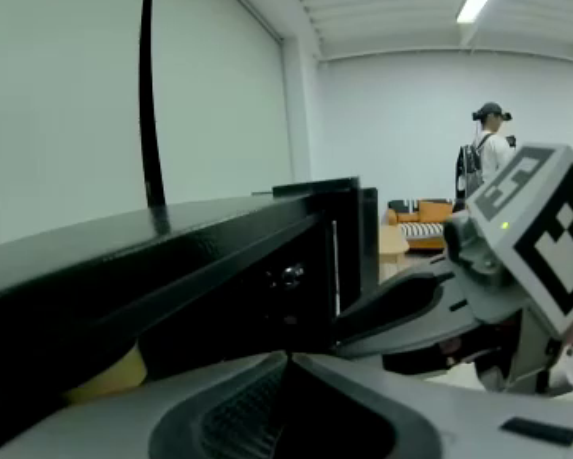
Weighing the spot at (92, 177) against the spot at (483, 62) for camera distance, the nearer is the spot at (92, 177).
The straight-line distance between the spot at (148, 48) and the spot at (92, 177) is 0.65 meters.
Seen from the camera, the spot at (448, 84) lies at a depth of 2.61 meters.
